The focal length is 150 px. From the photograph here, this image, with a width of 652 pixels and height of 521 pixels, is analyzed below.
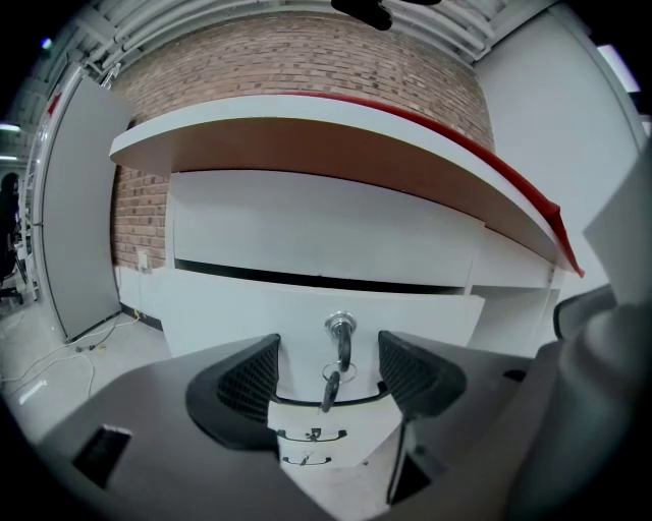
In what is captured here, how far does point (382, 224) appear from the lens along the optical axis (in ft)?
0.377

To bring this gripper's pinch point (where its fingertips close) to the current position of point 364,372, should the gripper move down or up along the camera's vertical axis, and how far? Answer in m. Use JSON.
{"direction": "down", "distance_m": 0.032}

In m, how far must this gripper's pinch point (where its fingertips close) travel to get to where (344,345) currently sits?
0.034

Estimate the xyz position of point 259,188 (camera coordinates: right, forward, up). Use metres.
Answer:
(-0.050, 0.101, 0.053)

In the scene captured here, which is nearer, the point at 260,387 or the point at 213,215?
the point at 260,387

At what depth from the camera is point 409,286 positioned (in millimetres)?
135

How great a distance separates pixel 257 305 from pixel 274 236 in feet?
0.167

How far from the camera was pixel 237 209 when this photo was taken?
0.103m

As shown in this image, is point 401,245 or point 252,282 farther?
point 401,245

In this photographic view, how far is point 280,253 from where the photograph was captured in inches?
4.46

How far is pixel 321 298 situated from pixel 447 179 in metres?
0.103

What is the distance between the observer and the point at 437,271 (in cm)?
13.0

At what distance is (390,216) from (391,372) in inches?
4.27

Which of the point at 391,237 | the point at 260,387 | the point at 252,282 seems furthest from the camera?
the point at 391,237

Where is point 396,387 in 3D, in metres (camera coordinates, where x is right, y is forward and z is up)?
(0.037, 0.064, -0.068)

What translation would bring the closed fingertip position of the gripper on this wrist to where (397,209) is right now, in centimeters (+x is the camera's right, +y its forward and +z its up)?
(4.8, 0.4, 9.5)

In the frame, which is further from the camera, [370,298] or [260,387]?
[370,298]

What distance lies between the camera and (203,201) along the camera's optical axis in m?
0.098

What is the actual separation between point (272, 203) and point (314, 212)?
0.031m

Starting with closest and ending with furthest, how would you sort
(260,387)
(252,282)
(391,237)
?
1. (260,387)
2. (252,282)
3. (391,237)

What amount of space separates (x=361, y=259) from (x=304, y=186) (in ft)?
0.230

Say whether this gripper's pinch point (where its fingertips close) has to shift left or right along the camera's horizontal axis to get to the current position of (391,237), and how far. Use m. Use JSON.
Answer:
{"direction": "right", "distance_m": 0.044}

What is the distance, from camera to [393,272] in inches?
4.92

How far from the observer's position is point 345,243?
0.380ft

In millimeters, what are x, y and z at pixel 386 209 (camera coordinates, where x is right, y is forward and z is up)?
(46, 113, 40)

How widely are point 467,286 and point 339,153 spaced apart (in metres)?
0.191

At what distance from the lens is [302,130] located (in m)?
0.052
